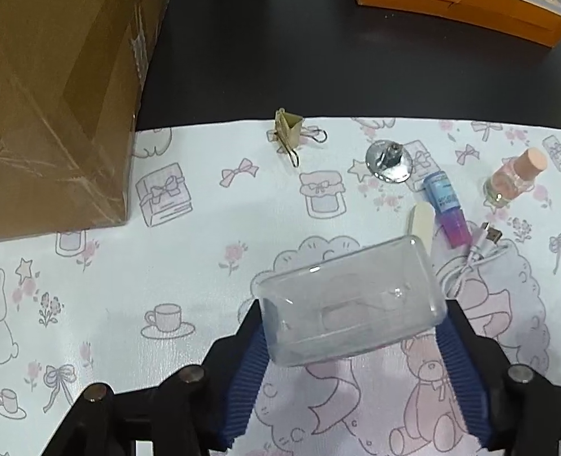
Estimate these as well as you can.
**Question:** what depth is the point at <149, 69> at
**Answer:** Approximately 28.1cm.

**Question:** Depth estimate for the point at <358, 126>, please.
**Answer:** That's 26.6cm.

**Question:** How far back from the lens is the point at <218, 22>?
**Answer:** It's 30.9cm away.

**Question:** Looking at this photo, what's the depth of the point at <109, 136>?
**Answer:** It's roughly 19.0cm from the lens.

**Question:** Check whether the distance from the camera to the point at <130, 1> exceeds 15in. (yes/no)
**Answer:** no

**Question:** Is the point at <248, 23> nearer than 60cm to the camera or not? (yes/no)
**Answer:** yes

